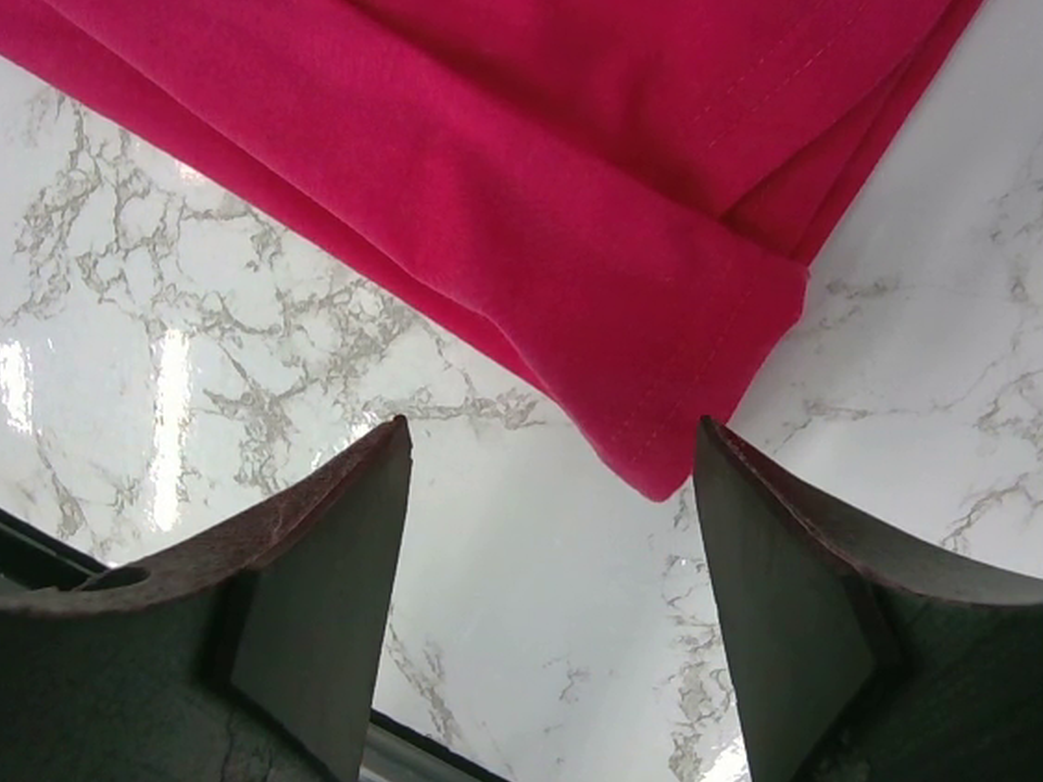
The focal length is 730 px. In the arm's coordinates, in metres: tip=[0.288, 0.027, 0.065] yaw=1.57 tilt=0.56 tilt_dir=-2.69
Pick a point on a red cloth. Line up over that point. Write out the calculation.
Red cloth: at (586, 123)
Where the gripper would land: (587, 380)
Offset right in the image: about -0.003 m
Offset up in the image: about 0.060 m
Image right, in the arm's axes = (cos(yaw), sin(yaw)) = (cos(1.57), sin(1.57)) = (0.001, 1.000)
Image up, in the arm's axes = (-sin(yaw), cos(yaw)) = (-1.000, 0.001)
Move = offset right * image right + offset up * image up = -0.003 * (0.001, 1.000) + 0.060 * (-1.000, 0.001) = (-0.060, -0.003) m
New position = tip + move = (0.288, 0.027) + (-0.060, -0.003) = (0.228, 0.024) m
Distance to move = sqrt((-0.060)^2 + (-0.003)^2) = 0.060 m
Already lined up (within 0.02 m)? 0.060 >= 0.02, so no
